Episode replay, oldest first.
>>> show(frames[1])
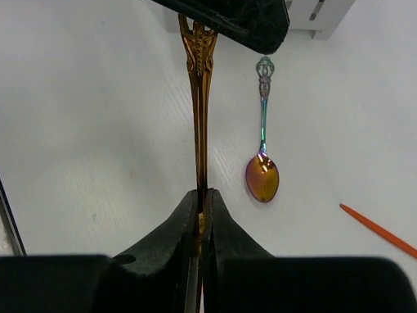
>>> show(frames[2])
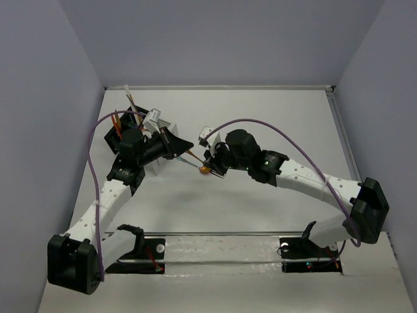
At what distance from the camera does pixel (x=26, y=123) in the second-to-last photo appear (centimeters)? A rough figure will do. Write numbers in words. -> Thirty-five centimetres.
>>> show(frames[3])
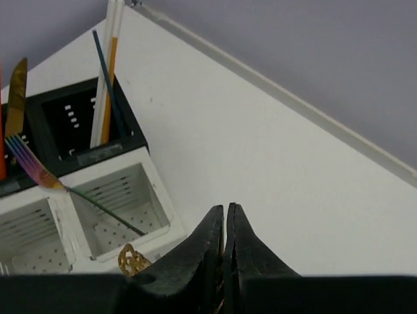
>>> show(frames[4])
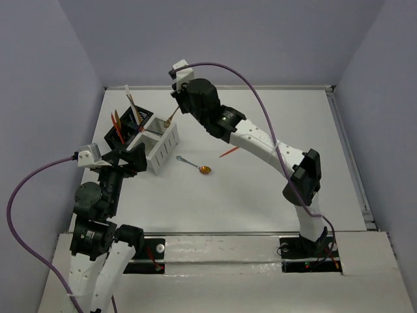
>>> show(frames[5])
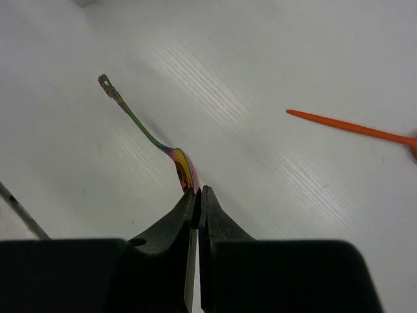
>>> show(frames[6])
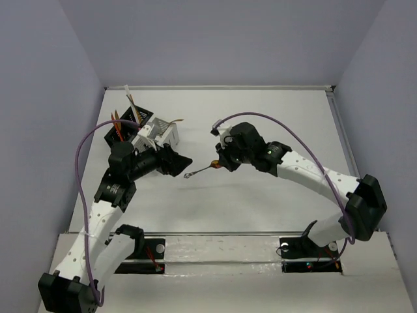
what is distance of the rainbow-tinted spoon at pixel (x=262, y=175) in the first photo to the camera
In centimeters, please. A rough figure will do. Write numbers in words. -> Thirty-two centimetres.
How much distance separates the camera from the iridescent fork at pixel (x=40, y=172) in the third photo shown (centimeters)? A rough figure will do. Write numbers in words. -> Thirty-two centimetres.
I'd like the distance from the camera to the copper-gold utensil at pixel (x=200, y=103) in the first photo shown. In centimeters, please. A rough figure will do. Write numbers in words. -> Fourteen centimetres.
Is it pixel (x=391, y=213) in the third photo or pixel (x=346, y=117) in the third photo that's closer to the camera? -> Pixel (x=391, y=213) in the third photo.
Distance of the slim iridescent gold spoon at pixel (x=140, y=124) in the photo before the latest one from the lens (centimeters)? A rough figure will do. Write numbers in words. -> Thirty centimetres.
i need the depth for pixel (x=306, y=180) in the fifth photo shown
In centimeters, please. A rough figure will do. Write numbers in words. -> Twenty-eight centimetres.
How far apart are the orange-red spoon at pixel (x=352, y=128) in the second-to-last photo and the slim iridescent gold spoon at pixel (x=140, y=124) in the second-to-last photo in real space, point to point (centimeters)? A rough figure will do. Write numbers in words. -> Twenty-three centimetres.
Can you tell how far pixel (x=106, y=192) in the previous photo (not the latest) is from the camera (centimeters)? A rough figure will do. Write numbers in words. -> Thirty-one centimetres.
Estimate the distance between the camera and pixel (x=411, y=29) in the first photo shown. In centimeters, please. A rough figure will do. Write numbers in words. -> Thirty-seven centimetres.
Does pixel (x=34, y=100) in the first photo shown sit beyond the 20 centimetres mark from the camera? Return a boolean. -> True
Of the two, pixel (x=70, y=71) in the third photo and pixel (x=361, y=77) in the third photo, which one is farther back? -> Pixel (x=70, y=71) in the third photo.
